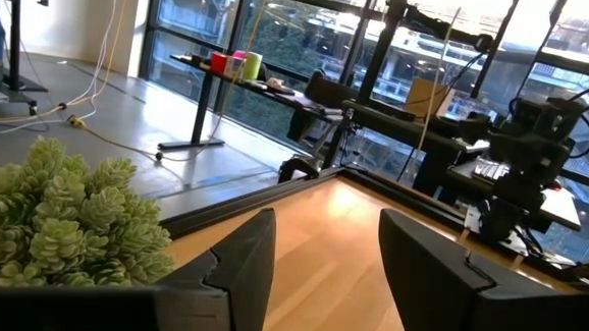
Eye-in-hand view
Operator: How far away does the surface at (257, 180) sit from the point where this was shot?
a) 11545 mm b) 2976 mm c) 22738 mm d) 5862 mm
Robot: b
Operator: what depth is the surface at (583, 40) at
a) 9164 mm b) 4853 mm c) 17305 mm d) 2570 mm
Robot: d
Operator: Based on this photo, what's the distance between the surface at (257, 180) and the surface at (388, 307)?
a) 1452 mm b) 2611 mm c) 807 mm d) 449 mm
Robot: b
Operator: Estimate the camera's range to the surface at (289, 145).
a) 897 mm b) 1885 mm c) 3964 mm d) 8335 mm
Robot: c
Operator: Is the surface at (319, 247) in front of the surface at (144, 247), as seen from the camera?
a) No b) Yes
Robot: a
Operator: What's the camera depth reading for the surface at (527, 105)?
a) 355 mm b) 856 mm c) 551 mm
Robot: c
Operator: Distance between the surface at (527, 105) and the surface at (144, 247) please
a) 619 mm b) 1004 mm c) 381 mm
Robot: a
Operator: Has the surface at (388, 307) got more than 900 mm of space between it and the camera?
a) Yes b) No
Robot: b
